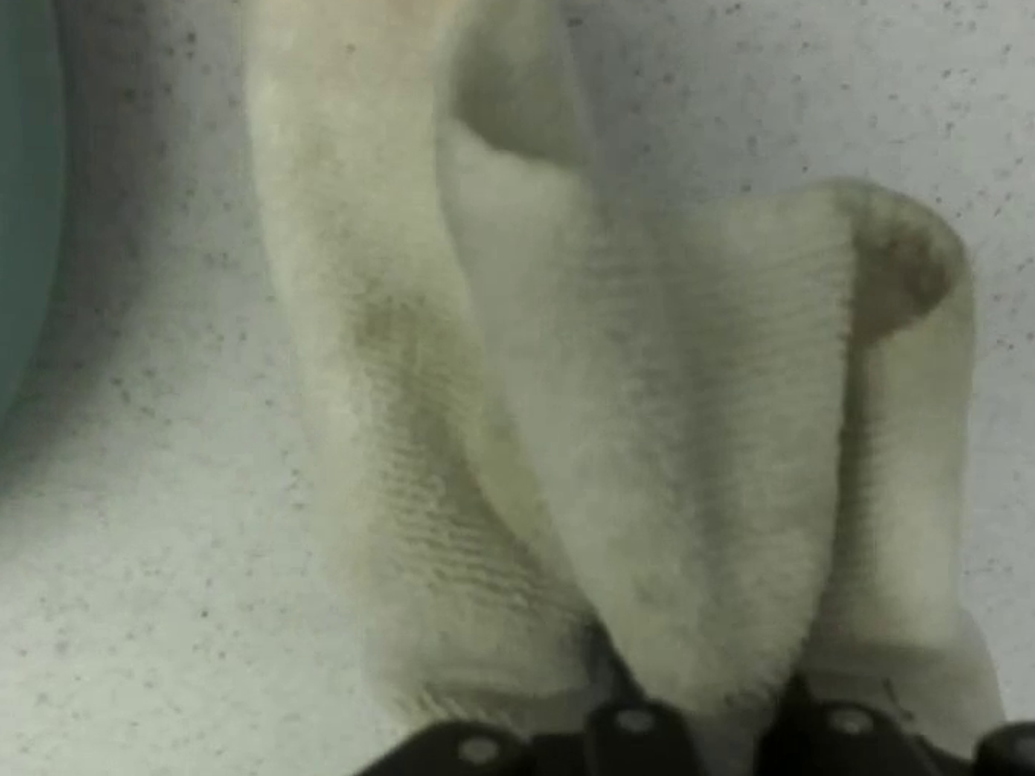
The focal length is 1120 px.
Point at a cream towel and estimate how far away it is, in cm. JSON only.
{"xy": [639, 392], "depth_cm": 13.2}
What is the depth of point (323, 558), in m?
0.28
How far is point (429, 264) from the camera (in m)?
0.15
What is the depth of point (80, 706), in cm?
30.2
